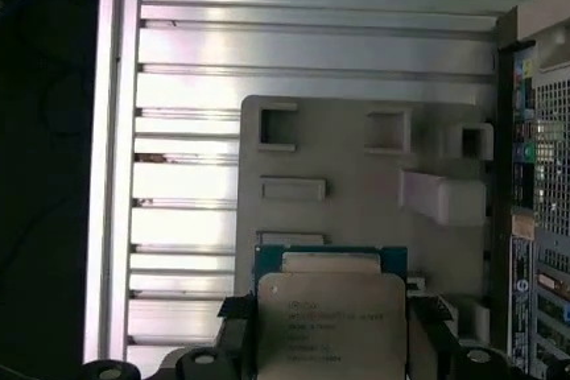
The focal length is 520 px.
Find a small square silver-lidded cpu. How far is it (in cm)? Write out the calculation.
Position in the image: (331, 345)
Opposite edges: (259, 340), (405, 340)
Apparent span = 405 - 259 = 146 px
Real span ~ 4.0 cm
Distance from the camera = focal length * real span / apparent span = 520 * 4.0 / 146 = 14.2 cm
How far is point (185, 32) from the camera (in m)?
0.466
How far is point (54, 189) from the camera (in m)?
1.254
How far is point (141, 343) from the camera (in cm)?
45.5
